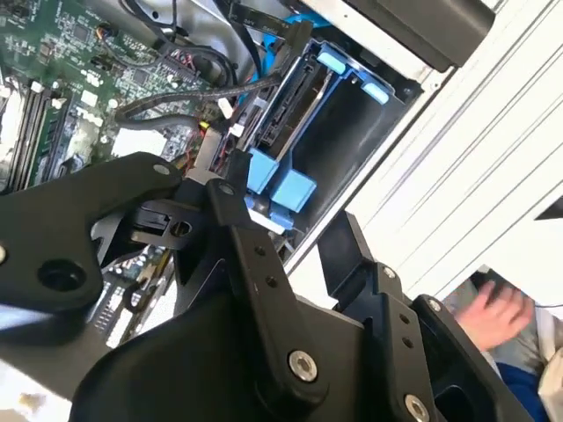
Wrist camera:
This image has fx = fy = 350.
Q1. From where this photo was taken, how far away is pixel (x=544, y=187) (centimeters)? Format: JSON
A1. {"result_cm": 39.8}

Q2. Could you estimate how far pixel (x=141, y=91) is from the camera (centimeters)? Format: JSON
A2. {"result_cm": 33.9}

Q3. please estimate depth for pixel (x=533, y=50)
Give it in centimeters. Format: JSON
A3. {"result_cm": 32.3}

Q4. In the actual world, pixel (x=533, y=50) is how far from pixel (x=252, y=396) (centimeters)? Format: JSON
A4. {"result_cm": 39.9}

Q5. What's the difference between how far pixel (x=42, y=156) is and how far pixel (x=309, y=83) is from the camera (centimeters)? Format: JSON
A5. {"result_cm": 14.9}

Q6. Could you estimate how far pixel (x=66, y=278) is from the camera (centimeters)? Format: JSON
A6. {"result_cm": 6.6}

